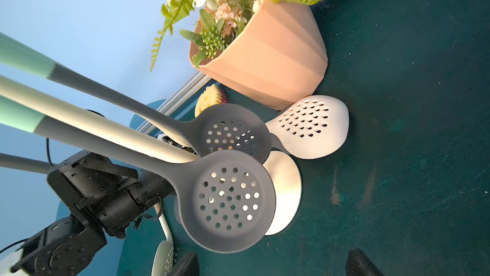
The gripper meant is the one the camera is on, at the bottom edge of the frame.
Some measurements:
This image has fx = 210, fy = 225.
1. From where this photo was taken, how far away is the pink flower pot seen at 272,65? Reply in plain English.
The depth is 11.7 inches.
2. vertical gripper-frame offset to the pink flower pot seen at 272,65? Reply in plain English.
That's 2.0 inches up, gripper frame.
